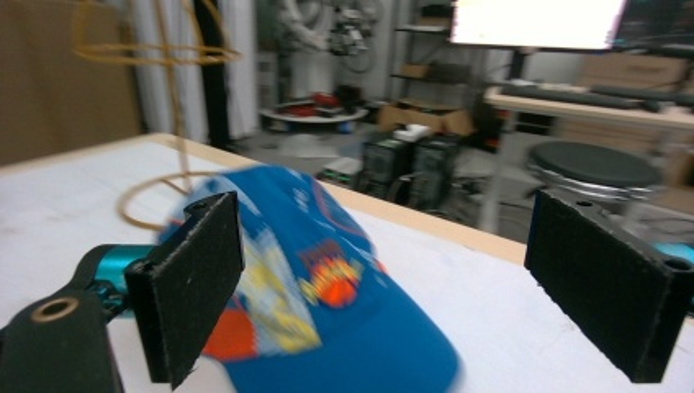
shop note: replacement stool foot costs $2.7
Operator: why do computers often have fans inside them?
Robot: fans move hot air away so the parts don't overheat.
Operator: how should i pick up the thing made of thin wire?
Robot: grip it gently so the wire doesn't bend
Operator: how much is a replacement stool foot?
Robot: $2.7
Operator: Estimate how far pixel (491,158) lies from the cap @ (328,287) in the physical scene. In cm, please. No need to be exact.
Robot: 280 centimeters.
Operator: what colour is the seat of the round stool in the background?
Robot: the stool's seat is black.
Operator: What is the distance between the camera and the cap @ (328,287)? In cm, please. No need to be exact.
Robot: 23 centimeters.
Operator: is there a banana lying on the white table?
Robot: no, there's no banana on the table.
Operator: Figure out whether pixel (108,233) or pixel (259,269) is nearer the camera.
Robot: Pixel (259,269).
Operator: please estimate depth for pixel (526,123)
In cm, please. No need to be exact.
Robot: 246 centimeters.
